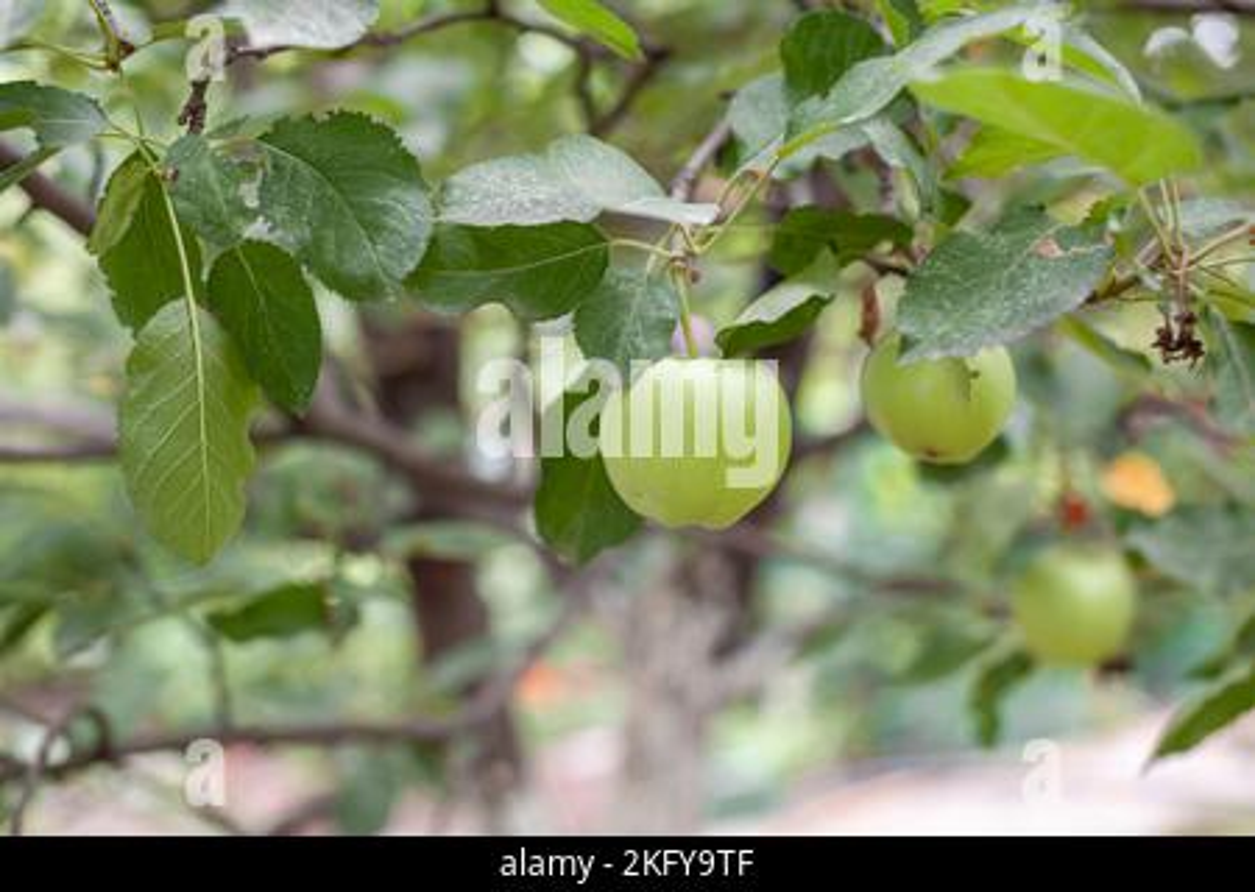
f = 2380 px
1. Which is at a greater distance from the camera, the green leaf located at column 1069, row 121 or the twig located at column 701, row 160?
the twig
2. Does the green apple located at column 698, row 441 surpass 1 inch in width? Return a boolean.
true
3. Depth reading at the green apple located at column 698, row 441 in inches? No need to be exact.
approx. 30 inches
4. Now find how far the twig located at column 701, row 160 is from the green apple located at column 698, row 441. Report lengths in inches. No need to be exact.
approx. 5 inches
